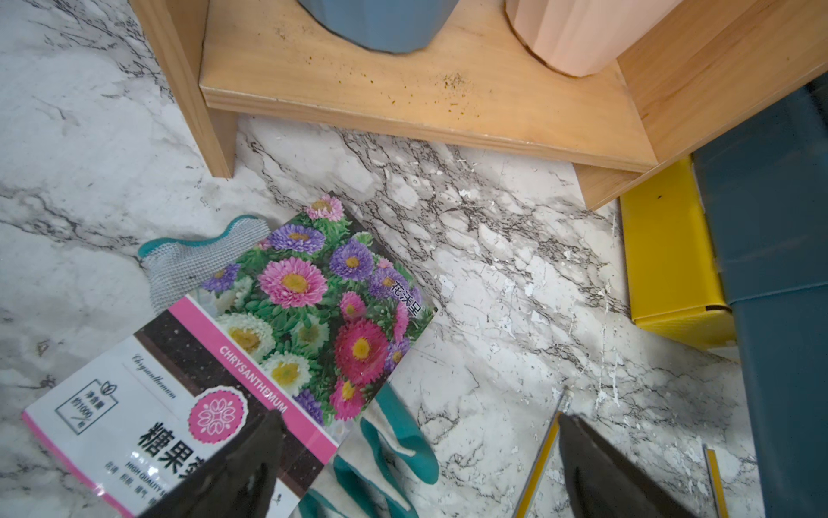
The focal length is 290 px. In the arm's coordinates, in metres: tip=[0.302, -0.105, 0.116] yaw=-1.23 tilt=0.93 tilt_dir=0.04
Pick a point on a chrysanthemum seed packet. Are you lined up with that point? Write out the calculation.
Chrysanthemum seed packet: at (251, 340)
Going straight down, the gripper lands at: (364, 414)
Gap right in the image ~ -0.065 m
Gap up in the image ~ 0.036 m
Image right, in the arm's axes = (cos(yaw), sin(yaw)) = (cos(-1.23), sin(-1.23)) = (0.334, -0.942)
Image up, in the arm's axes = (-sin(yaw), cos(yaw)) = (0.942, 0.334)
Move = gap right * image right + gap up * image up = -0.065 * (0.334, -0.942) + 0.036 * (0.942, 0.334) = (0.012, 0.073) m
Target = tip + move = (0.302, -0.105) + (0.012, 0.073) = (0.314, -0.032) m
Length of the move = sqrt(0.012**2 + 0.073**2) = 0.074 m
Lined up (within 0.02 m)? 0.074 >= 0.02, so no
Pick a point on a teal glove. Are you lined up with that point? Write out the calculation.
Teal glove: at (403, 431)
Going straight down, the gripper lands at: (364, 414)
Gap right in the image ~ 0.026 m
Gap up in the image ~ -0.008 m
Image right, in the arm's axes = (cos(yaw), sin(yaw)) = (cos(-1.23), sin(-1.23)) = (0.334, -0.942)
Image up, in the arm's axes = (-sin(yaw), cos(yaw)) = (0.942, 0.334)
Move = gap right * image right + gap up * image up = 0.026 * (0.334, -0.942) + (-0.008) * (0.942, 0.334) = (0.001, -0.027) m
Target = tip + move = (0.302, -0.105) + (0.001, -0.027) = (0.303, -0.132) m
Length of the move = sqrt(0.001**2 + (-0.027)**2) = 0.027 m
Lined up (within 0.02 m)? 0.027 >= 0.02, so no
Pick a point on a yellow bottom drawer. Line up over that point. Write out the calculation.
Yellow bottom drawer: at (668, 260)
Going straight down, the gripper lands at: (364, 414)
Gap right in the image ~ 0.262 m
Gap up in the image ~ 0.117 m
Image right, in the arm's axes = (cos(yaw), sin(yaw)) = (cos(-1.23), sin(-1.23)) = (0.334, -0.942)
Image up, in the arm's axes = (-sin(yaw), cos(yaw)) = (0.942, 0.334)
Move = gap right * image right + gap up * image up = 0.262 * (0.334, -0.942) + 0.117 * (0.942, 0.334) = (0.198, -0.208) m
Target = tip + move = (0.302, -0.105) + (0.198, -0.208) = (0.500, -0.313) m
Length of the move = sqrt(0.198**2 + (-0.208)**2) = 0.287 m
Lined up before the move (within 0.02 m)? 0.287 >= 0.02, so no
